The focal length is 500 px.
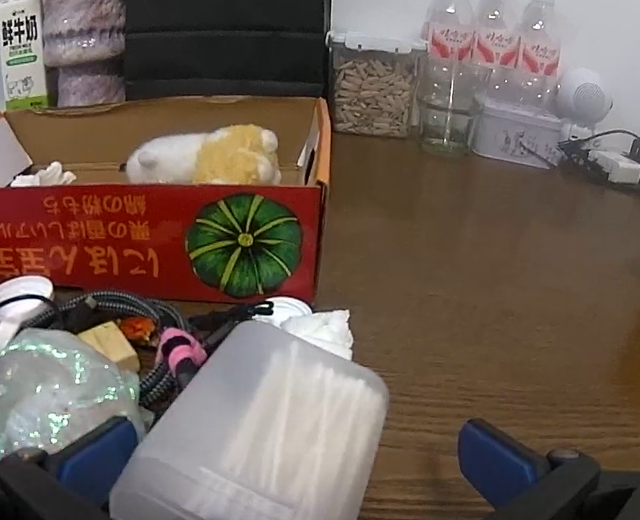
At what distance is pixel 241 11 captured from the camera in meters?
0.539

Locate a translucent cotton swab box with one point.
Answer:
[272, 437]

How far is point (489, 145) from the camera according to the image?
56.3cm

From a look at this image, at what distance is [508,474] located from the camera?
101mm

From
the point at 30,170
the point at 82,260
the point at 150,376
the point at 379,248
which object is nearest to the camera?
the point at 150,376

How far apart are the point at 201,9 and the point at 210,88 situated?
102 mm

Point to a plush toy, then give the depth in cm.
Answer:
[219,156], 35.2 cm

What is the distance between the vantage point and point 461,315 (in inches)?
10.88

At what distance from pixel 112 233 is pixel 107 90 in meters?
0.465

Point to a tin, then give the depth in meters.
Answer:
(518,132), 0.551 meters

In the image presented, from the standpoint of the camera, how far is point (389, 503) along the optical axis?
0.548ft

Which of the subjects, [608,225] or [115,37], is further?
[115,37]

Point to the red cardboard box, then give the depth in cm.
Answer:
(84, 243), 25.2 cm

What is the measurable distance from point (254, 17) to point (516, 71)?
1.103 feet

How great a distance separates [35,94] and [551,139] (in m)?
0.703

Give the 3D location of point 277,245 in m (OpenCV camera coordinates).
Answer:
(-0.022, -0.008, 0.256)

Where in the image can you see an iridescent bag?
(51,397)

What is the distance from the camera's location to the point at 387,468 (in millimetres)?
181

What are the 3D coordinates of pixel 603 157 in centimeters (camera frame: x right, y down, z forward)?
(37.0, -14.1, 57.1)

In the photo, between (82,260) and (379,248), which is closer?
(82,260)

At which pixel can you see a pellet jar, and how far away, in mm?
(373, 85), 572 mm

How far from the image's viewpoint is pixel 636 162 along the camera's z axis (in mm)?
576

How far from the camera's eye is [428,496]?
170 mm
